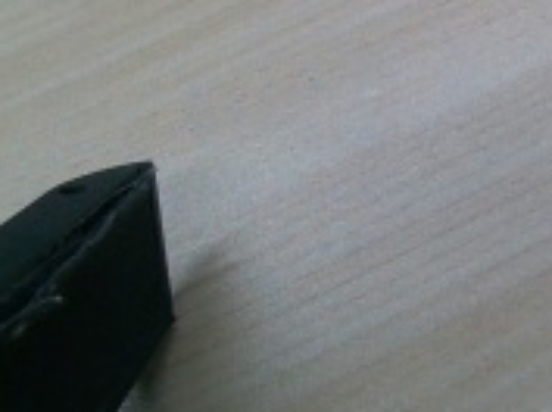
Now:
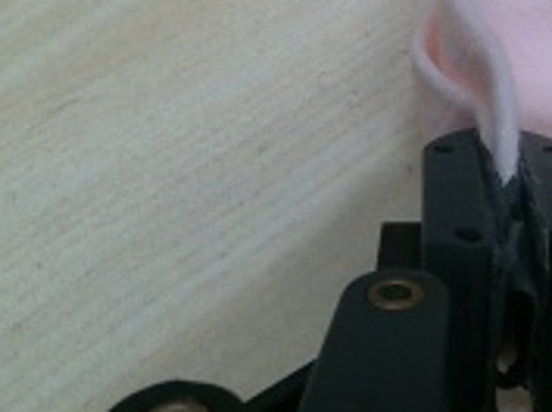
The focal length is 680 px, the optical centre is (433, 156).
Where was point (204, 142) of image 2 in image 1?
out of view
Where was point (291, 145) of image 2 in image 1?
out of view
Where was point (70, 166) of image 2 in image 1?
out of view
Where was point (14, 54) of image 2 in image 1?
out of view
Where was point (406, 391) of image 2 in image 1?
on the gripper
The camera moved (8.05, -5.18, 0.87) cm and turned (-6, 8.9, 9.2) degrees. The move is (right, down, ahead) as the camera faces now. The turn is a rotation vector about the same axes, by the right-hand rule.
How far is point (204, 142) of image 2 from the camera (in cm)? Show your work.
Same point in image 1: out of view, so can't triangulate
Depth ≈ 11.8 cm
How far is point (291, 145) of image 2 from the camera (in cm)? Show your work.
Same point in image 1: out of view, so can't triangulate
Depth ≈ 11.9 cm
